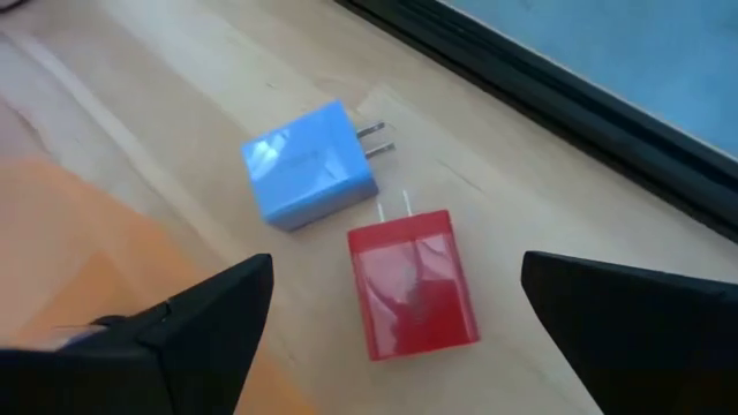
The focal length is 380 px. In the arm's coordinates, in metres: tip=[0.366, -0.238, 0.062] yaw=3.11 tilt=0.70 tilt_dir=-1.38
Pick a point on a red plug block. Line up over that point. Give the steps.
Red plug block: pixel (412, 283)
Going straight down, the gripper lands at: (413, 287)
Gap right in the picture: about -0.001 m
Gap up in the picture: about 0.002 m
Picture right, in the arm's axes = (cos(yaw), sin(yaw)) = (cos(3.11), sin(3.11)) = (-1.000, 0.032)
Picture up, in the arm's axes = (-sin(yaw), cos(yaw)) = (-0.032, -1.000)
Move = gap right * picture right + gap up * picture up = -0.001 * (-1.000, 0.032) + 0.002 * (-0.032, -1.000) = (0.001, -0.002) m
New position = tip + move = (0.366, -0.238) + (0.001, -0.002) = (0.367, -0.240) m
Length of the move = sqrt(0.001^2 + (-0.002)^2) = 0.002 m
Lined up before moving (within 0.02 m)? 0.002 < 0.02, so yes
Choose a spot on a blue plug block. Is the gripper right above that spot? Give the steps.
Blue plug block: pixel (308, 165)
Going straight down, the gripper lands at: (413, 287)
Gap right in the picture: about -0.048 m
Gap up in the picture: about 0.058 m
Picture right, in the arm's axes = (cos(yaw), sin(yaw)) = (cos(3.11), sin(3.11)) = (-1.000, 0.032)
Picture up, in the arm's axes = (-sin(yaw), cos(yaw)) = (-0.032, -1.000)
Move = gap right * picture right + gap up * picture up = -0.048 * (-1.000, 0.032) + 0.058 * (-0.032, -1.000) = (0.046, -0.060) m
New position = tip + move = (0.366, -0.238) + (0.046, -0.060) = (0.412, -0.298) m
Length of the move = sqrt(0.046^2 + (-0.060)^2) = 0.076 m
Lined up (within 0.02 m)? 0.076 >= 0.02, so no
